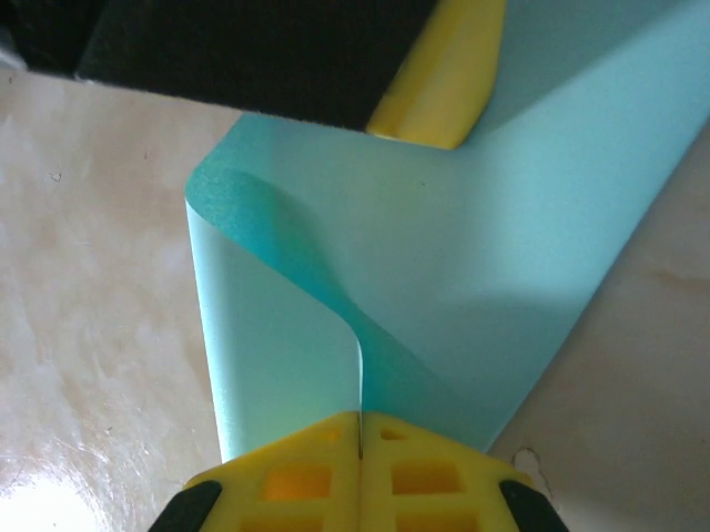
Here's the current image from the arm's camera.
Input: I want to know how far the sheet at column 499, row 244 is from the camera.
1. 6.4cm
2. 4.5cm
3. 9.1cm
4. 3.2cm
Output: 3
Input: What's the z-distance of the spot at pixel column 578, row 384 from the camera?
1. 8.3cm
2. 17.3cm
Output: 1
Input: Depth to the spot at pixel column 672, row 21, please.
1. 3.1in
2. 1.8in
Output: 1
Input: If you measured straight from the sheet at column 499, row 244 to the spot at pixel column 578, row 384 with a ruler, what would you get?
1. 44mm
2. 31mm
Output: 2
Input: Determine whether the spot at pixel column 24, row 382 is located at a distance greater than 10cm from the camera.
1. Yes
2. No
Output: 1
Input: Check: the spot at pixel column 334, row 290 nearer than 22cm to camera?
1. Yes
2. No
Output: 1
